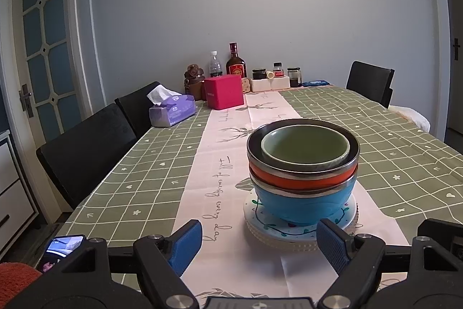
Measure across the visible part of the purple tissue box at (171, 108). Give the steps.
Actual size ≈ 9.2 cm
Edge pixels: (166, 98), (178, 122)
Apparent size = √((178 - 166)² + (122 - 98)²) = 27 px
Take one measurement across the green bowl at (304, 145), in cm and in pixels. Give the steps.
Actual size ≈ 10.0 cm
Edge pixels: (261, 148), (349, 148)
Apparent size = 349 - 261 = 88 px
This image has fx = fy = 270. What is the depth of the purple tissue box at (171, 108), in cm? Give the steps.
Depth = focal length · actual size / apparent size = 270 · 9.2 / 27 = 92.0 cm
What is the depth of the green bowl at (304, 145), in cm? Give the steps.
Depth = focal length · actual size / apparent size = 270 · 10.0 / 88 = 30.7 cm
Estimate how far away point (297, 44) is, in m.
1.287
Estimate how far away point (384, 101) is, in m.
0.878
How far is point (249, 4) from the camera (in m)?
1.189
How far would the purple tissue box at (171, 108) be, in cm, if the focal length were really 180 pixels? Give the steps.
Depth = focal length · actual size / apparent size = 180 · 9.2 / 27 = 61.3 cm
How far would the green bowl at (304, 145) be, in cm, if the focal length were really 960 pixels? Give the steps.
Depth = focal length · actual size / apparent size = 960 · 10.0 / 88 = 109.1 cm
